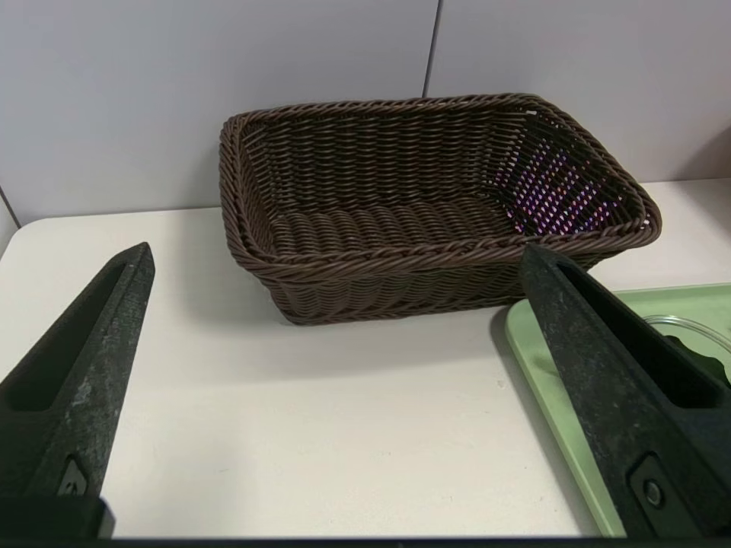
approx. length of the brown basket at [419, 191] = 11.8 in
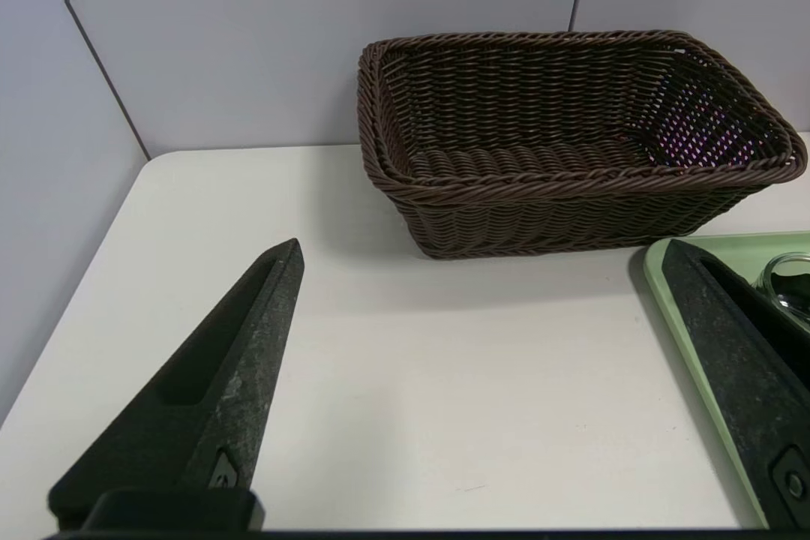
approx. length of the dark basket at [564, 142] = 11.7 in
